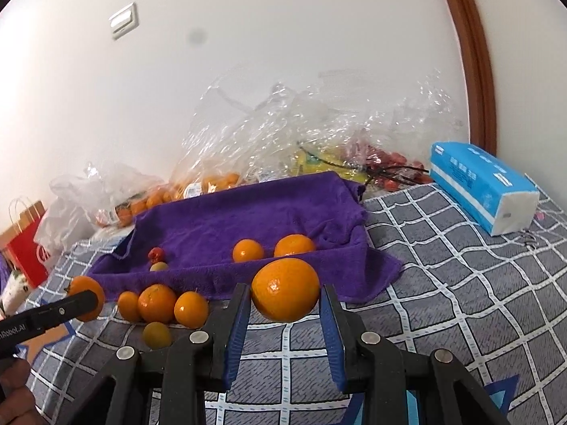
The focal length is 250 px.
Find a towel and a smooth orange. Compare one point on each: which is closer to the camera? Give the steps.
Towel: pixel (198, 232), depth ~ 35.7 cm
Smooth orange: pixel (296, 243), depth ~ 22.9 cm
Compare the depths: 22.9 < 35.7
Closer to the camera: smooth orange
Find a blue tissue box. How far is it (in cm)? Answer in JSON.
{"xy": [471, 167], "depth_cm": 22.5}
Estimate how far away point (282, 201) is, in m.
0.382
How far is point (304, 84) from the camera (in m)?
0.445
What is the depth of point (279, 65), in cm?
42.9
